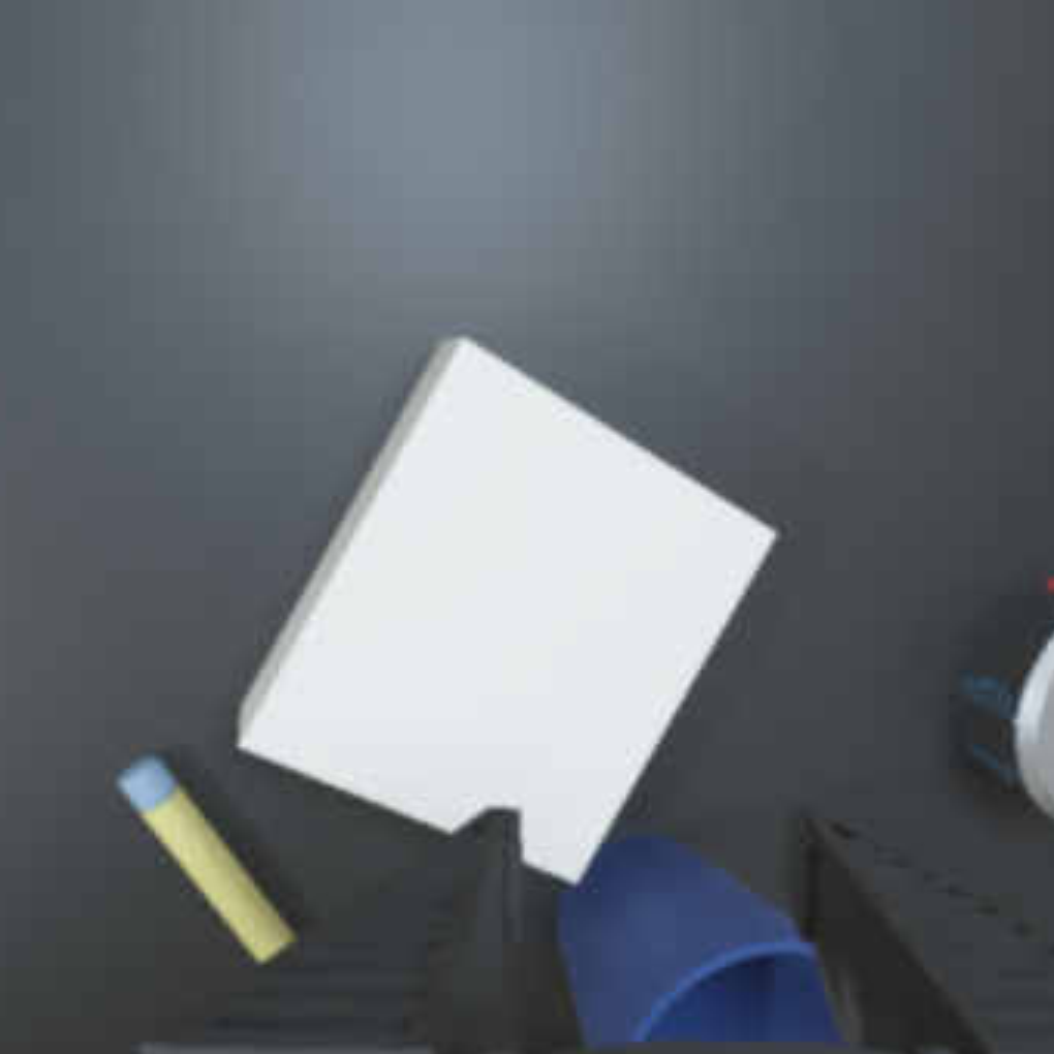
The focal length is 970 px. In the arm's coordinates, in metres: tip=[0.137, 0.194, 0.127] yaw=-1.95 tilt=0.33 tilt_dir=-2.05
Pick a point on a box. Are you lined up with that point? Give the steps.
Box: at (503, 615)
Where the gripper would land: (507, 671)
Gap right in the picture: about -0.001 m
Gap up in the picture: about 0.015 m
Picture right, in the arm's axes = (cos(yaw), sin(yaw)) = (cos(-1.95), sin(-1.95)) = (-0.370, -0.929)
Picture up, in the arm's axes = (-sin(yaw), cos(yaw)) = (0.929, -0.370)
Move = gap right * picture right + gap up * picture up = -0.001 * (-0.370, -0.929) + 0.015 * (0.929, -0.370) = (0.014, -0.005) m
Target = tip + move = (0.137, 0.194) + (0.014, -0.005) = (0.151, 0.189) m
Length of the move = sqrt(0.014^2 + (-0.005)^2) = 0.015 m
Lined up (within 0.02 m)? 0.015 < 0.02, so yes
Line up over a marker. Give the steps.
Marker: at (206, 857)
Where the gripper would land: (507, 671)
Gap right in the picture: about -0.079 m
Gap up in the picture: about -0.052 m
Picture right, in the arm's axes = (cos(yaw), sin(yaw)) = (cos(-1.95), sin(-1.95)) = (-0.370, -0.929)
Picture up, in the arm's axes = (-sin(yaw), cos(yaw)) = (0.929, -0.370)
Move = gap right * picture right + gap up * picture up = -0.079 * (-0.370, -0.929) + (-0.052) * (0.929, -0.370) = (-0.019, 0.093) m
Target = tip + move = (0.137, 0.194) + (-0.019, 0.093) = (0.118, 0.287) m
Length of the move = sqrt((-0.019)^2 + 0.093^2) = 0.095 m
Lined up before the move (within 0.02 m)? 0.095 >= 0.02, so no
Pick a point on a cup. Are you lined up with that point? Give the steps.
Cup: at (674, 937)
Where the gripper would land: (507, 671)
Gap right in the picture: about 0.035 m
Gap up in the picture: about -0.064 m
Picture right, in the arm's axes = (cos(yaw), sin(yaw)) = (cos(-1.95), sin(-1.95)) = (-0.370, -0.929)
Picture up, in the arm's axes = (-sin(yaw), cos(yaw)) = (0.929, -0.370)
Move = gap right * picture right + gap up * picture up = 0.035 * (-0.370, -0.929) + (-0.064) * (0.929, -0.370) = (-0.072, -0.009) m
Target = tip + move = (0.137, 0.194) + (-0.072, -0.009) = (0.065, 0.185) m
Length of the move = sqrt((-0.072)^2 + (-0.009)^2) = 0.073 m
Lined up (within 0.02 m)? 0.073 >= 0.02, so no
